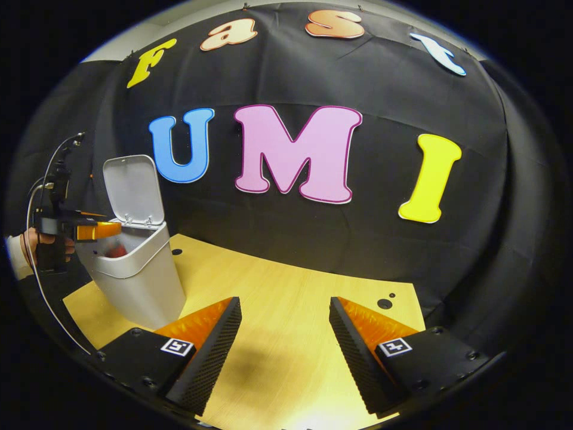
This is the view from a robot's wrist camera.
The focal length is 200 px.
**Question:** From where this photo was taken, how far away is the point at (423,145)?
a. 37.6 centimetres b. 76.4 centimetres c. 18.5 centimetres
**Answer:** a

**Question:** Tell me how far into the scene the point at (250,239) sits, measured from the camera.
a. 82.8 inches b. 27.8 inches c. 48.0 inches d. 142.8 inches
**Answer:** b

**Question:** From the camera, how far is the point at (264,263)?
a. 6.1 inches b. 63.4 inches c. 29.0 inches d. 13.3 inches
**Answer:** c

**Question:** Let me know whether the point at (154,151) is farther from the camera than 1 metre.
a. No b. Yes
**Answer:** a

